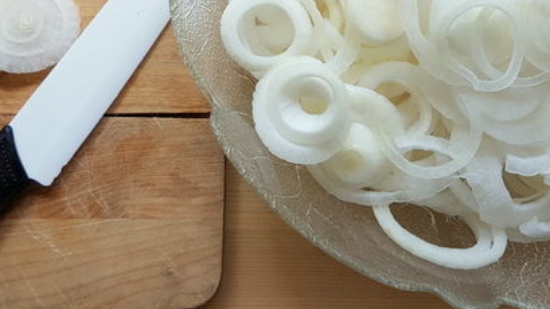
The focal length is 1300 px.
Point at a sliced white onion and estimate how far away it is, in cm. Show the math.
Position in the image: (447, 255)
Opposite edges: (382, 229), (503, 253)
Span in the image = sqrt((503 - 382)^2 + (253 - 229)^2) = 123 px
Actual span: about 5.7 cm
Distance from the camera = focal length * actual span / span in the image = 1300 * 5.7 / 123 = 60.2 cm
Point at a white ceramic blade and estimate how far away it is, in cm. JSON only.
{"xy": [93, 69], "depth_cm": 65.5}
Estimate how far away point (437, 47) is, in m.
0.563
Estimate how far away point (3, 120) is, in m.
0.666
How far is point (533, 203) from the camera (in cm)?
59.5
